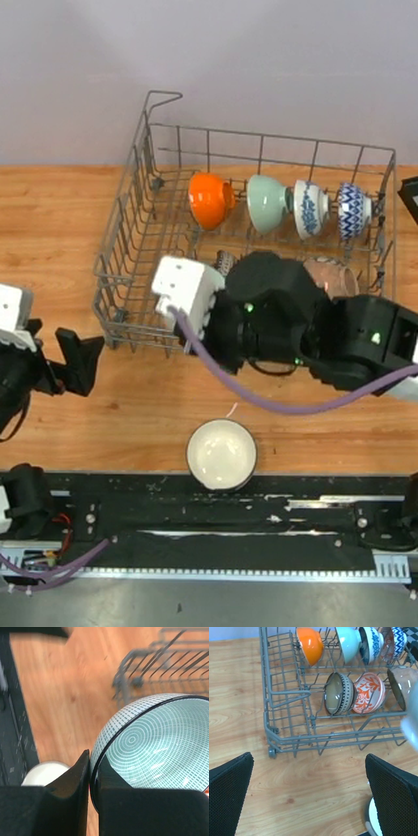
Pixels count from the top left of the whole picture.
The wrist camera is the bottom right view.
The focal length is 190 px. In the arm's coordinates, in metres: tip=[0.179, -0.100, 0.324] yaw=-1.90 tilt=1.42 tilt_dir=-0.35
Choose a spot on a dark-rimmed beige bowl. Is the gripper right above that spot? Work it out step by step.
Dark-rimmed beige bowl: pixel (339, 693)
Going straight down, the gripper lands at: (291, 813)
Error right in the image ≈ 0.098 m
Error up in the image ≈ 0.268 m
Image right, in the arm's axes = (cos(yaw), sin(yaw)) = (cos(-1.90), sin(-1.90)) = (-0.323, -0.946)
Image up, in the arm's axes = (-sin(yaw), cos(yaw)) = (0.946, -0.323)
Move = error right × image right + error up × image up = 0.098 × (-0.323, -0.946) + 0.268 × (0.946, -0.323) = (0.222, -0.179) m
Target = tip + move = (0.179, -0.100) + (0.222, -0.179) = (0.401, -0.279) m
Distance to move = √(0.222² + (-0.179)²) = 0.285 m
Lined up (within 0.02 m)? 0.285 ≥ 0.02, so no
